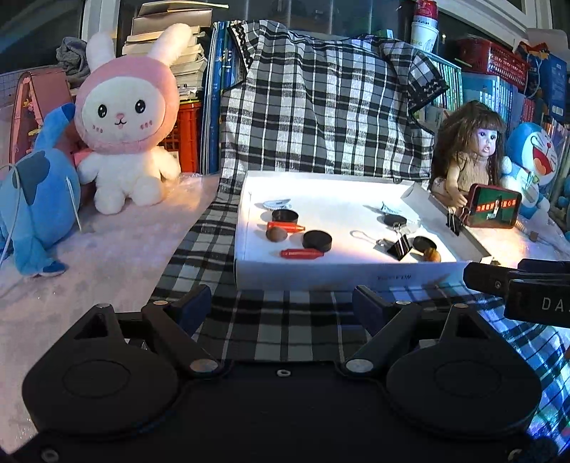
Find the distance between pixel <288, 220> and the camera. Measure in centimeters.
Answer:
33.3 cm
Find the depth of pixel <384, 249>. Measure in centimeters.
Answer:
30.4 cm
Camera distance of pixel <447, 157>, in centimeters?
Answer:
44.1 cm
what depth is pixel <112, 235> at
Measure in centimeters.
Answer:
29.2 cm
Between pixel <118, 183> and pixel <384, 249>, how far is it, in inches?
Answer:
15.2 in
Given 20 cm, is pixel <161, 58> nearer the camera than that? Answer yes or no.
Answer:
no
